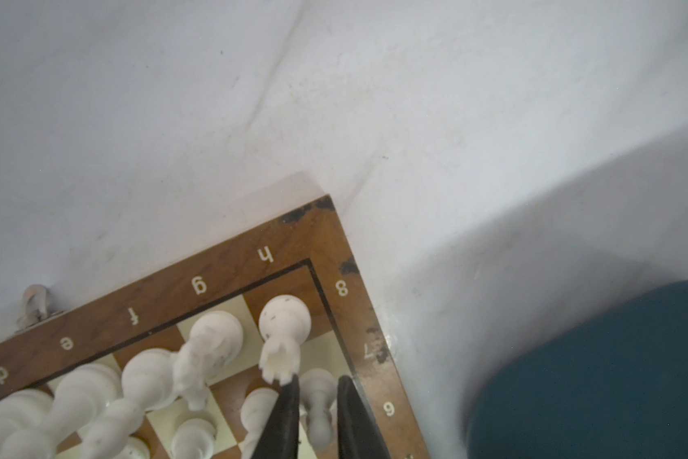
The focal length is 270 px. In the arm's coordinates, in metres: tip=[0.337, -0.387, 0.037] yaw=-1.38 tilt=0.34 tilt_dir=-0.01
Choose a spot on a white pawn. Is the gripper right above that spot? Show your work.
White pawn: at (317, 402)
Where the gripper would land: (317, 396)
Offset right in the picture ≈ -0.001 m
Offset up in the picture ≈ 0.006 m (measured parallel to the ground, though from here the point appears below the landing spot)
Picture right, in the arm's axes = (cos(yaw), sin(yaw)) = (cos(-1.38), sin(-1.38)) = (0.190, -0.982)
Picture up, in the arm's axes = (-sin(yaw), cos(yaw)) = (0.982, 0.190)
Move = offset right × picture right + offset up × picture up = -0.001 × (0.190, -0.982) + 0.006 × (0.982, 0.190) = (0.006, 0.002) m
Goal = tip + move = (0.337, -0.387) + (0.006, 0.002) = (0.343, -0.385) m
Length of the move = √(0.006² + 0.002²) = 0.006 m
Lined up (within 0.02 m)? 0.006 < 0.02, so yes
